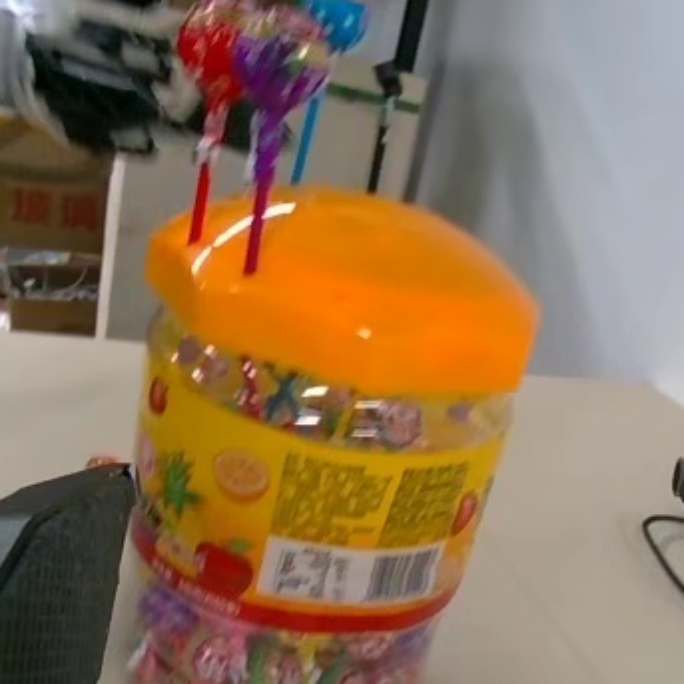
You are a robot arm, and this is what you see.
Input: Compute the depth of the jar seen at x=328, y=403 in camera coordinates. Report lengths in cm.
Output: It's 24.4 centimetres away.
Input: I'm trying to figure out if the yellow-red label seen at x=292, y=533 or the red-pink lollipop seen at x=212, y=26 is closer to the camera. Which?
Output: The red-pink lollipop, it seems.
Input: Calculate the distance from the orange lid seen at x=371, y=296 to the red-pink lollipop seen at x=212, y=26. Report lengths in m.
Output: Close to 0.089 metres.
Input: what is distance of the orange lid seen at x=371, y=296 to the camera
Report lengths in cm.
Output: Estimated at 24.1 centimetres.
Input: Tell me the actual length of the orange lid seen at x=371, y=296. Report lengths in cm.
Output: About 13.4 centimetres, I think.
